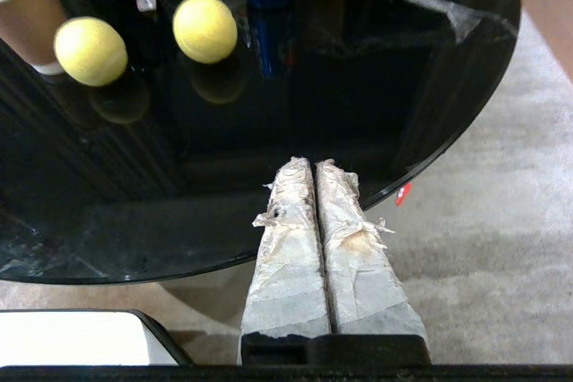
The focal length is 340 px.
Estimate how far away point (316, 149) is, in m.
0.326
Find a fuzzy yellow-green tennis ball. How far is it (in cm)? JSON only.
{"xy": [89, 45], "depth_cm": 33.5}
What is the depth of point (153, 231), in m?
0.293
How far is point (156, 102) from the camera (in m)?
0.366
